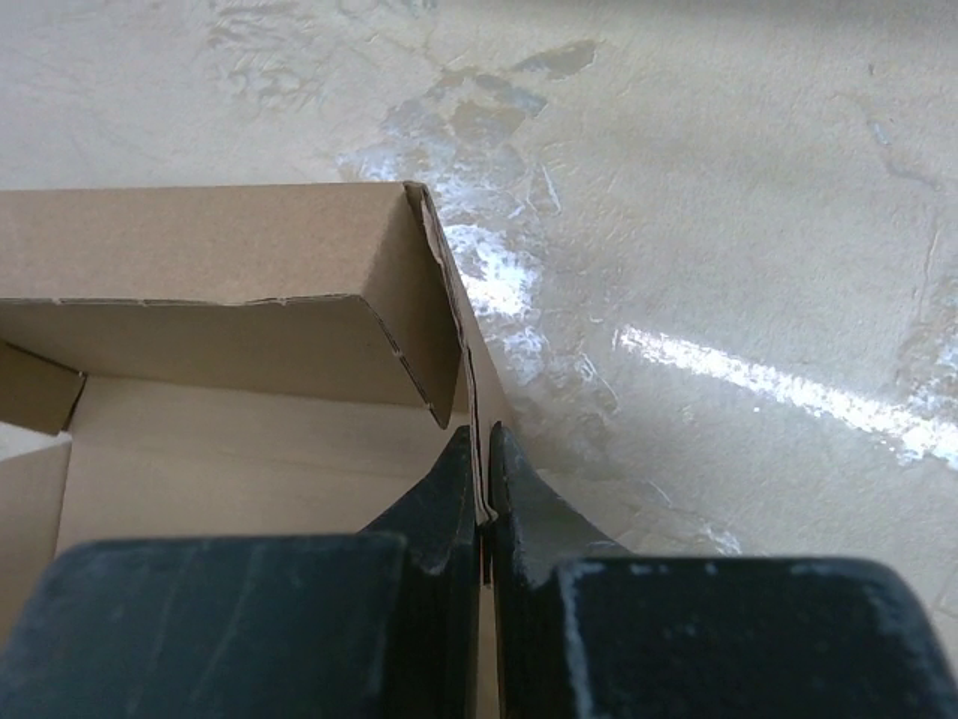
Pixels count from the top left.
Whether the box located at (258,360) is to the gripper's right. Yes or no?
No

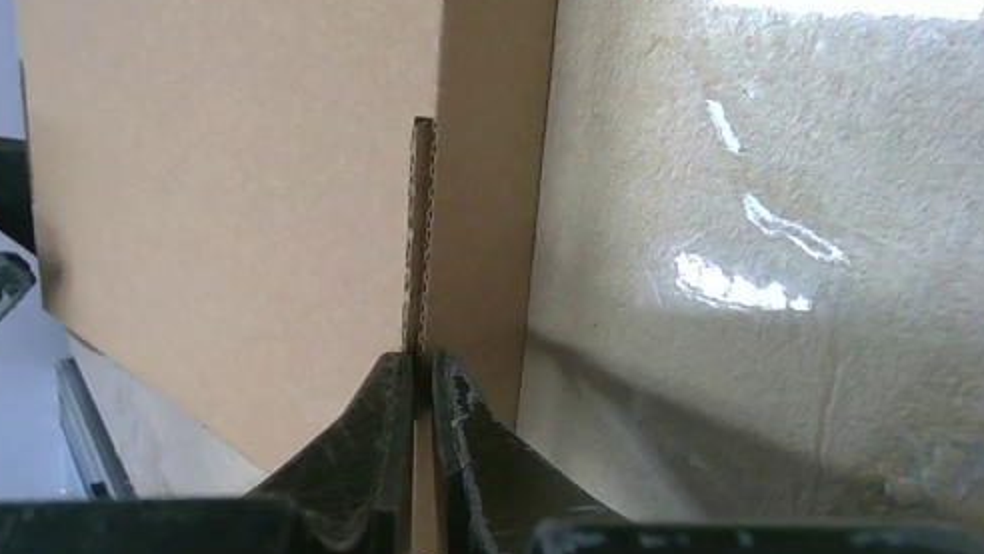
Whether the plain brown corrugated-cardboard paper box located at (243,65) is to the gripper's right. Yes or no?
No

